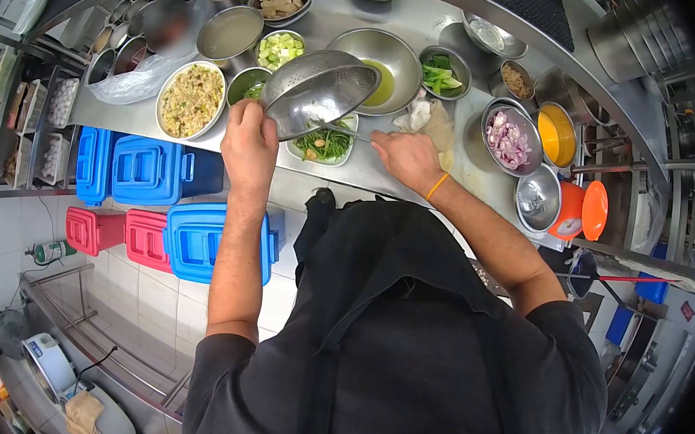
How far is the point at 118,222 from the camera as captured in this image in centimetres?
112.0

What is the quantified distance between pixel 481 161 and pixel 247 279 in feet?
1.950

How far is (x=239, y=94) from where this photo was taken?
1.844 ft

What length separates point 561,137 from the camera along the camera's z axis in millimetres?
545

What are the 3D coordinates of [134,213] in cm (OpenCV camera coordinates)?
(-105.2, -1.1, 96.6)

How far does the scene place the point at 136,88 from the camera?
0.492 metres

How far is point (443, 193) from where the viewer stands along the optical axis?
400 millimetres

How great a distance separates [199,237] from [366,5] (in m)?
1.008

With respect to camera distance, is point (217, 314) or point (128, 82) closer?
point (217, 314)

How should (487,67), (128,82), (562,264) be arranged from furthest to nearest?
(562,264) → (487,67) → (128,82)

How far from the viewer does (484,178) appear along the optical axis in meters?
0.600

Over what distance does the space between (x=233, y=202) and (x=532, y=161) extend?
2.061 feet

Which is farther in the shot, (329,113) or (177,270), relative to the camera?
(177,270)

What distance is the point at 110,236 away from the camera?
1100mm

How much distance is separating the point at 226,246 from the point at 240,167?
0.122 metres

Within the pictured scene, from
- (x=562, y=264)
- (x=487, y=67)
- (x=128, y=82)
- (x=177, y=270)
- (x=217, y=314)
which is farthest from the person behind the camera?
(x=562, y=264)

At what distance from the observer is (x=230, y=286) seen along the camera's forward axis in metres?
0.357

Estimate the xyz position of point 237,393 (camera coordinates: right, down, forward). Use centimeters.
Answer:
(-9.5, 16.0, 17.8)

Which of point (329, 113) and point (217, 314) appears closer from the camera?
point (217, 314)

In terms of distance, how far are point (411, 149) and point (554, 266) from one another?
1.565 metres

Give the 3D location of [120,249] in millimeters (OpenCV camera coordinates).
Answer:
(-1838, 281, 1506)

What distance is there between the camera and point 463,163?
0.591 metres

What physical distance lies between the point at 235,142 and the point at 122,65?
729mm
